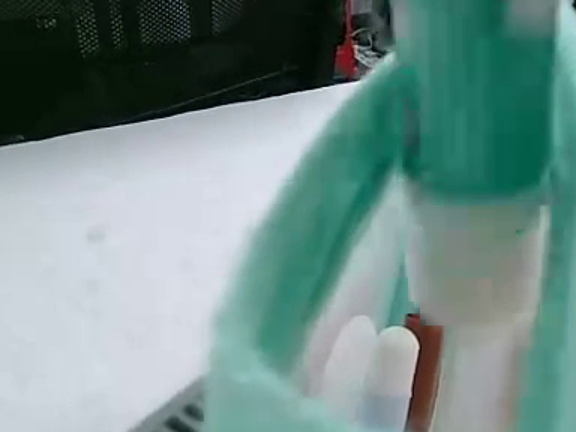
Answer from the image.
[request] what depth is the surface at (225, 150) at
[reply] around 47.0 cm
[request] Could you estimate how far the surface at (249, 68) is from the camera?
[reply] around 71.8 cm
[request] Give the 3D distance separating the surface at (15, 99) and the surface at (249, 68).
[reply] around 22.6 cm
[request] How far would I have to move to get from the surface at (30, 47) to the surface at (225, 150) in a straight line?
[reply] around 24.0 cm
